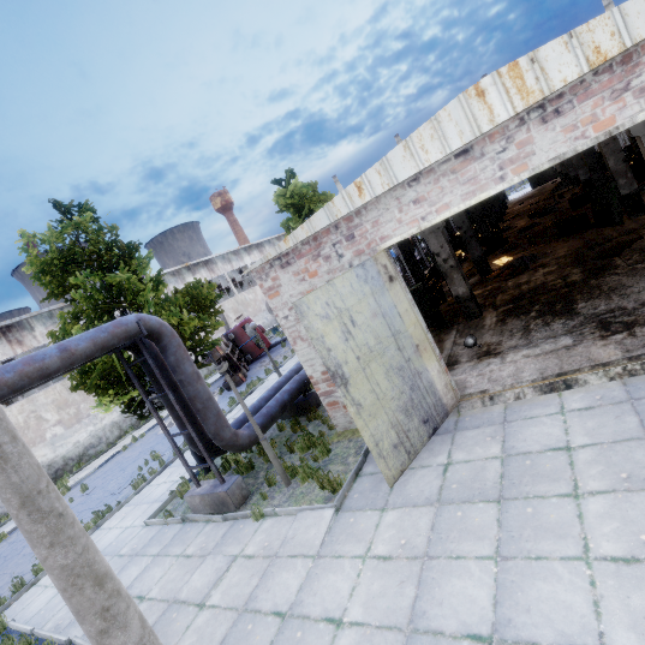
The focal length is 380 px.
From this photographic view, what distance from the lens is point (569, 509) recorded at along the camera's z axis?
5151 millimetres

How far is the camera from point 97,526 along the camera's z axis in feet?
42.3

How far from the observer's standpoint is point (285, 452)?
11.2 metres

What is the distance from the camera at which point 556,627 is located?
4.02 m

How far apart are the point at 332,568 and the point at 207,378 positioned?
28.5 m

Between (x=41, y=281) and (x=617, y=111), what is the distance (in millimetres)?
13430

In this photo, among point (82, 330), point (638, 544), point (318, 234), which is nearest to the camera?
point (638, 544)

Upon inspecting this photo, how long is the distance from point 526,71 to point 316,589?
8.69m

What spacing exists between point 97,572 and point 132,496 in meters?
11.3

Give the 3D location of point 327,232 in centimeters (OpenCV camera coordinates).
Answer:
(11, -207, 873)

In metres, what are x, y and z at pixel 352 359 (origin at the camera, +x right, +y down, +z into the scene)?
(0.55, 0.68, 7.16)

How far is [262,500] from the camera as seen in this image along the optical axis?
9.29 metres

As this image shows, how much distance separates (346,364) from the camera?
7.06 m

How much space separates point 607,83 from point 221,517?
11.2 m

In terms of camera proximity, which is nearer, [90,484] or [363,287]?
[363,287]

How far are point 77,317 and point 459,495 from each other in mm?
10902

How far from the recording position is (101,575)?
13.8 feet

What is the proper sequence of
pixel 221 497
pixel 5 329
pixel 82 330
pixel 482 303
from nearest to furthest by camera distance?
1. pixel 221 497
2. pixel 82 330
3. pixel 482 303
4. pixel 5 329

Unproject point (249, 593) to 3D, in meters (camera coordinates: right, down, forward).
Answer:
(-1.24, 4.57, 6.59)

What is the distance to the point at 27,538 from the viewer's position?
12.9ft

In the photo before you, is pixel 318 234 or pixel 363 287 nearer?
pixel 363 287

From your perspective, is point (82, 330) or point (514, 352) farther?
point (82, 330)

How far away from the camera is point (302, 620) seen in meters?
5.58
